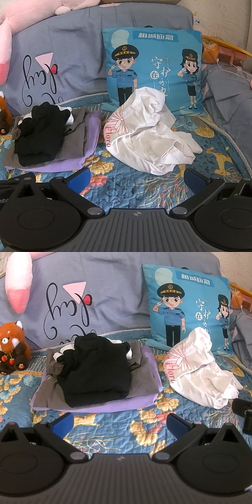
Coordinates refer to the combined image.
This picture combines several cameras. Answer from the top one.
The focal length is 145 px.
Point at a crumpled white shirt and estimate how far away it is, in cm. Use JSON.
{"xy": [149, 133], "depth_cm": 37.9}
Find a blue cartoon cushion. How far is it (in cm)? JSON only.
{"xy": [153, 70], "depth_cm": 46.6}
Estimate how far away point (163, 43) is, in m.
0.455
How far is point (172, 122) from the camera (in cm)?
48.2
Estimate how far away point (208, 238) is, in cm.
3.6
